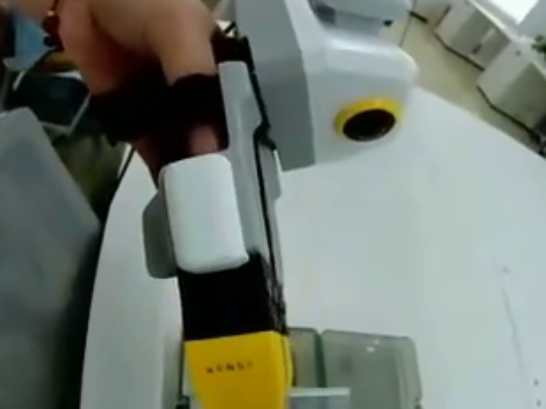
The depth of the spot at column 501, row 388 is 15.1 in.
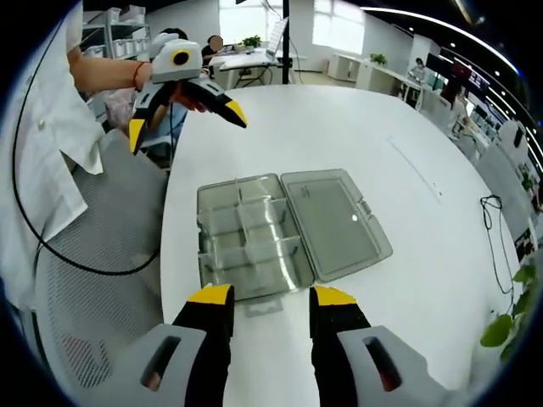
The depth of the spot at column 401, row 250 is 8.7 in.
